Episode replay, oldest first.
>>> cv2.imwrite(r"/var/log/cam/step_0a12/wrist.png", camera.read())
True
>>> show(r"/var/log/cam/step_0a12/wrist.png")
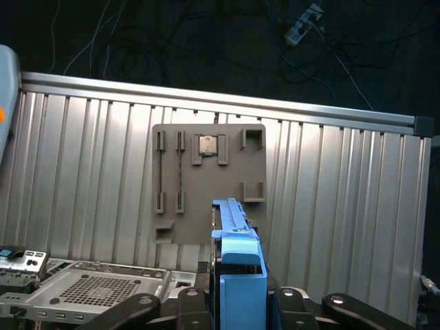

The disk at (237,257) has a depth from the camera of 4.5 inches.
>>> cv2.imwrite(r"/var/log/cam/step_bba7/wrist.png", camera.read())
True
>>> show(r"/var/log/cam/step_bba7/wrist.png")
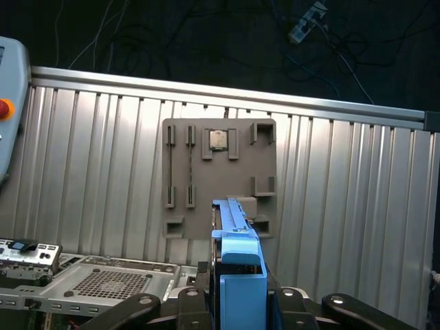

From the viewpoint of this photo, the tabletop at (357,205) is 20.1 inches away.
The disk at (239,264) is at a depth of 4.7 inches.
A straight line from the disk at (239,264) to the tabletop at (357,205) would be 18.3 inches long.
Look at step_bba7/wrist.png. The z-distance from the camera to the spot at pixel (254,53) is 53.3 inches.
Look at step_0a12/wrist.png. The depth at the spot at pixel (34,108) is 19.6 inches.
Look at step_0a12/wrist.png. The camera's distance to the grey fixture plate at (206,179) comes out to 19.5 inches.
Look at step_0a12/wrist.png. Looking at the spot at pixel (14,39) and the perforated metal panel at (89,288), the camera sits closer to the perforated metal panel at (89,288).
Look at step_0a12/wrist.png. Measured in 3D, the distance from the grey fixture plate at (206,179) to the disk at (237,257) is 15.0 inches.
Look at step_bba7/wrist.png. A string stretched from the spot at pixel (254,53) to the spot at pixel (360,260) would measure 44.6 inches.
